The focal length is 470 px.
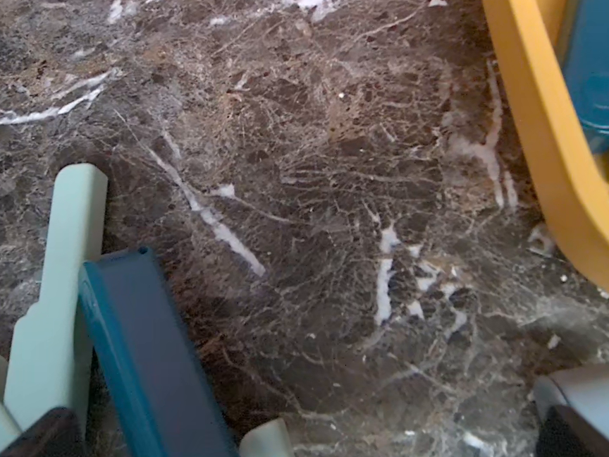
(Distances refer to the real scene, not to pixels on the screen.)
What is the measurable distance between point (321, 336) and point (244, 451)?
0.050 m

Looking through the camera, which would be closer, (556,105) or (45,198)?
(556,105)

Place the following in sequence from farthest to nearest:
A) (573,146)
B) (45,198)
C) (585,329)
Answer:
1. (45,198)
2. (585,329)
3. (573,146)

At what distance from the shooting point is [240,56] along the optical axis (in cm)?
24.3

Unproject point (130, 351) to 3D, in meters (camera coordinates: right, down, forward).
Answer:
(-0.062, 0.039, 0.175)

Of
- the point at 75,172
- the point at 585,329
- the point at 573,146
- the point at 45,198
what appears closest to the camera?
the point at 573,146

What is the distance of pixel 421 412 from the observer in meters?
0.195

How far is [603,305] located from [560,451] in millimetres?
123

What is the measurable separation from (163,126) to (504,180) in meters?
0.167

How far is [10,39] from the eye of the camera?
0.267m

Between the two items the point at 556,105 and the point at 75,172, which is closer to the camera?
the point at 556,105

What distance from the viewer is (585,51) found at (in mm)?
187

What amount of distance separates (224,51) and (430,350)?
0.170 m

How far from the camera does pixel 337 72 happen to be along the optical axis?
0.766 feet

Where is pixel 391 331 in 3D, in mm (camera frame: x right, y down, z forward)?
(36, 38, 203)

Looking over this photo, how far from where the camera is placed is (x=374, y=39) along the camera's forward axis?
0.770ft

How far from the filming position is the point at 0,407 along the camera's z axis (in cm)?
19.0

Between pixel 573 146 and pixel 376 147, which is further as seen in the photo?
pixel 376 147

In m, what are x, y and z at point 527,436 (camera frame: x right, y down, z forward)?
(0.083, 0.071, 0.188)

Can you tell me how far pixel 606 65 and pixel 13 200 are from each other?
279 mm

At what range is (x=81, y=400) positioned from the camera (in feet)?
0.660

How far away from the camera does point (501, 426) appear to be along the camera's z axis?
0.190 m

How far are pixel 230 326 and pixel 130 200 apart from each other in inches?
3.04
